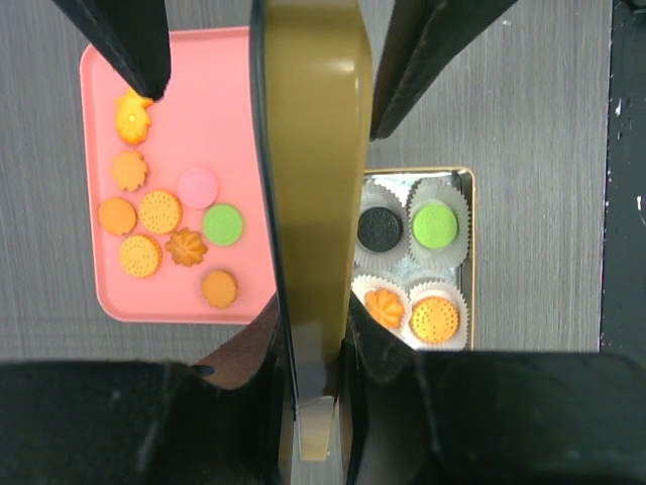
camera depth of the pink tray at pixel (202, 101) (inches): 16.5
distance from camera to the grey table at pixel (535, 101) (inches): 15.3
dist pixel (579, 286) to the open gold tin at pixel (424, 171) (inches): 7.9
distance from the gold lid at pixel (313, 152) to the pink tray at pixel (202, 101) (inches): 16.2
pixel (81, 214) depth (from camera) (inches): 17.6
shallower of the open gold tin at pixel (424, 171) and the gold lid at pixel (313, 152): gold lid
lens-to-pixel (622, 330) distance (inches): 15.9
